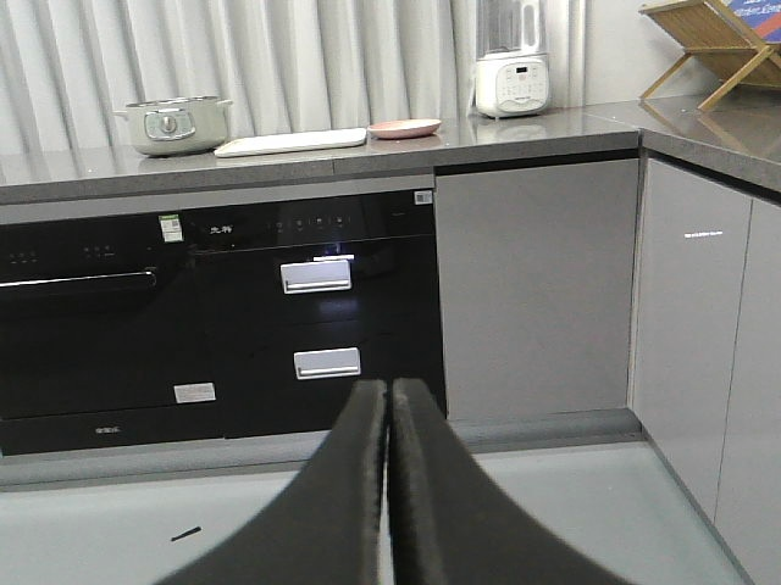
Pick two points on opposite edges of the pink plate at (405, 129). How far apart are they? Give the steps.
True size ≈ 19.1 cm
Edge pixels: (367, 129), (436, 129)
Apparent size = 436 − 367 = 69 px
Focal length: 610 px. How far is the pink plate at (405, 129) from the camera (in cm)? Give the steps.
Depth = focal length × true size / apparent size = 610 × 19.1 / 69 = 168.9 cm
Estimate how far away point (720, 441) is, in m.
1.121
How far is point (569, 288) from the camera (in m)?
1.478
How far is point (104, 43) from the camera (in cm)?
186.9
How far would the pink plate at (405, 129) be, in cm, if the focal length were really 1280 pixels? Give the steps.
Depth = focal length × true size / apparent size = 1280 × 19.1 / 69 = 354.3 cm
